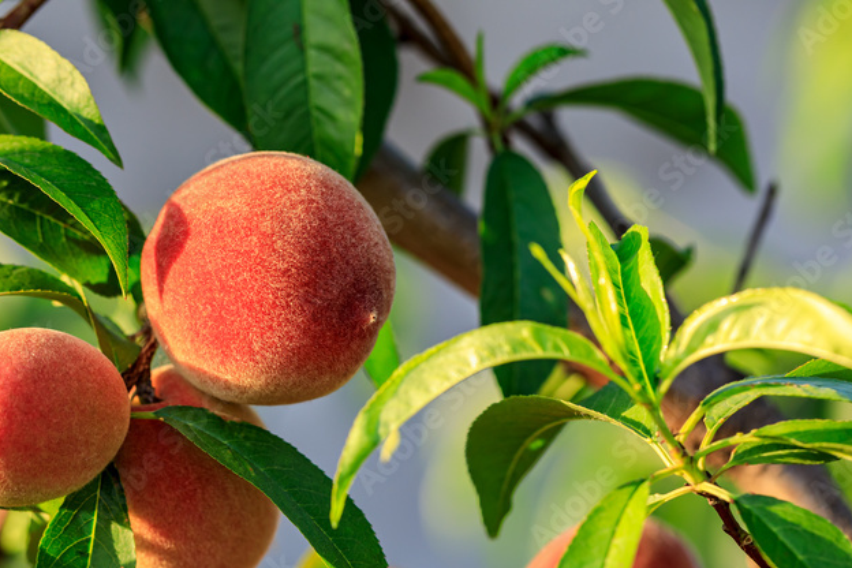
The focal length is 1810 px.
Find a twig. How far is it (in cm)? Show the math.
Position in the image: (757, 235)
Endpoints: (735, 292), (774, 182)
Size in the image = sqrt((774 - 735)^2 + (292 - 182)^2) = 117 px
Physical size ≈ 4.2 cm
Distance from the camera = focal length * physical size / size in the image = 1810 * 4.2 / 117 = 65.0 cm
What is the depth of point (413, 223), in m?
0.628
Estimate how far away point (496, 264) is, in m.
0.579
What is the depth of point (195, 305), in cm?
46.7
